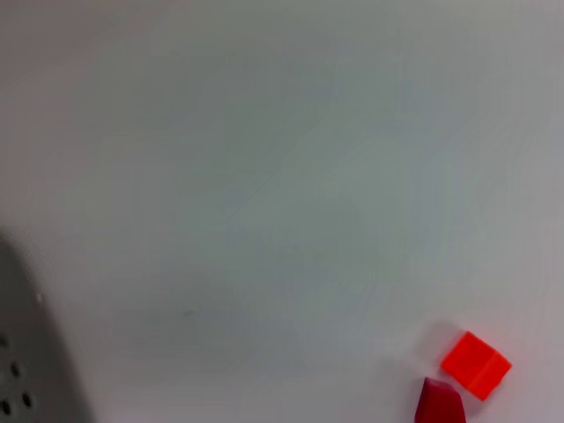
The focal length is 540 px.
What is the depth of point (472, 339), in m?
0.180
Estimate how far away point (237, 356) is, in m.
0.199
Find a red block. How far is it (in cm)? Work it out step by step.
Location: (478, 367)
Endpoints: (461, 384), (490, 347)
Size in pixels = √((490 - 461)² + (384 - 347)²) = 47 px
True size ≈ 1.5 cm
Depth = focal length × true size / size in pixels = 540 × 1.5 / 47 = 17.2 cm
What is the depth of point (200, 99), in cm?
21.2
